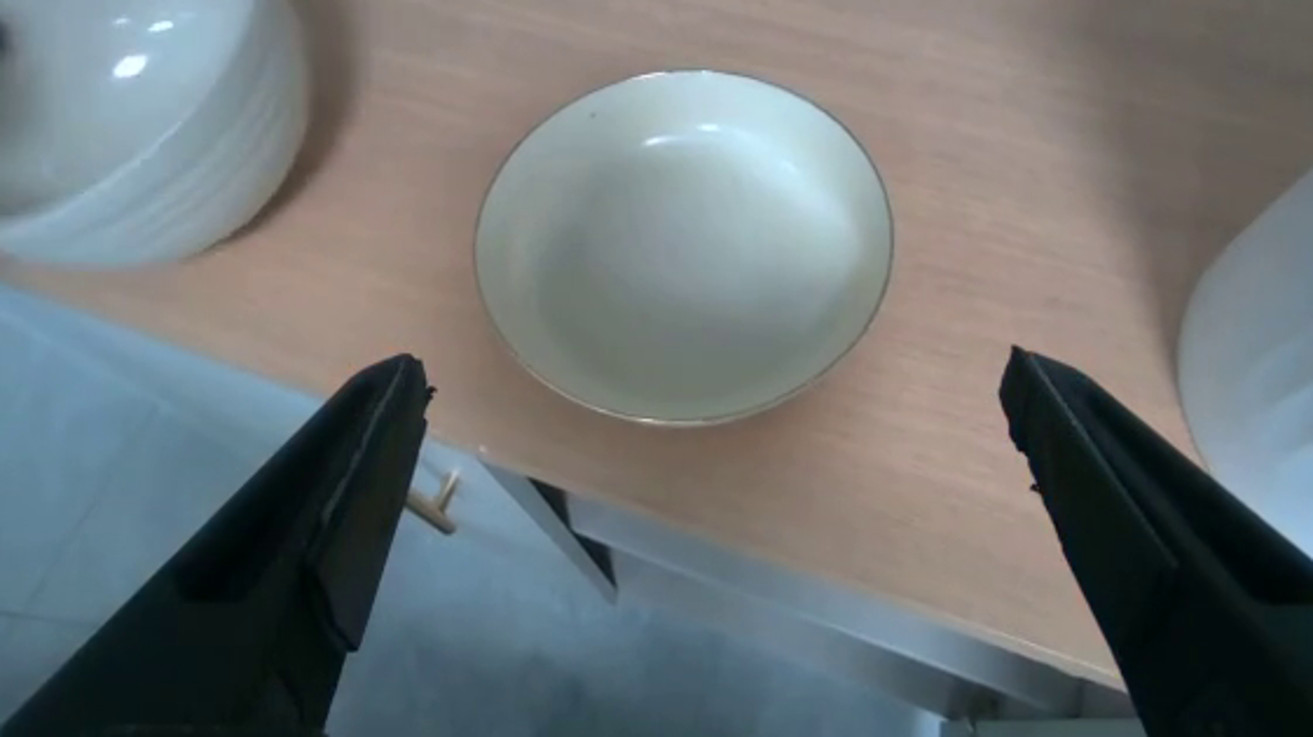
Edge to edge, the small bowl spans 14.8 centimetres.
